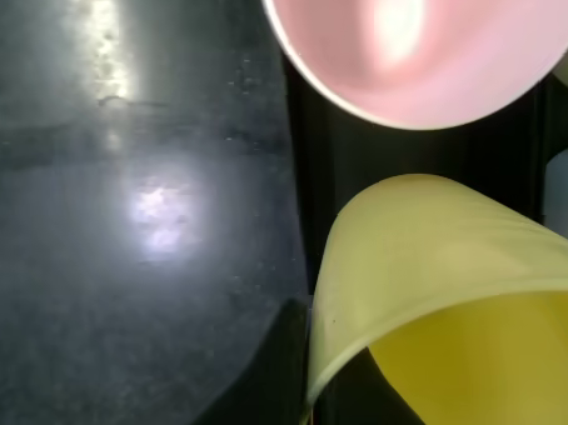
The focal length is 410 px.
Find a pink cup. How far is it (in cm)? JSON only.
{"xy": [375, 29], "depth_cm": 16.2}
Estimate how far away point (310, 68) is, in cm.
9.0
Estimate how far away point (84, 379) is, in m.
0.202
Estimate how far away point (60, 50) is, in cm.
16.2
